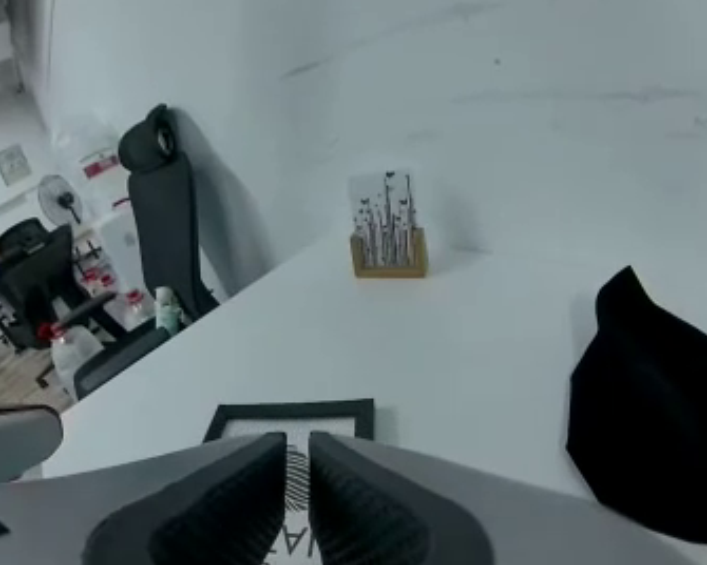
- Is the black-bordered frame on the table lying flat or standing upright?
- Lying flat
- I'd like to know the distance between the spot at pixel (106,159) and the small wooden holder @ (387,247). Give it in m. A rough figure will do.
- Roughly 1.54 m.
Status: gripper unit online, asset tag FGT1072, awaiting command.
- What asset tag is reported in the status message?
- FGT1072
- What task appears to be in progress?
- The gripper appears to be positioned over the framed item on the table, possibly in order to handle it.
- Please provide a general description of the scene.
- A white table stands against a pale wall with grey streaks, and it holds a small wooden holder with a plant-patterned panel, a black-bordered frame and a black object that appears to be cloth. Black chairs, a fan and plastic bottles are visible in the background on the left. The dark fingers of a gripper extend into view from the bottom.
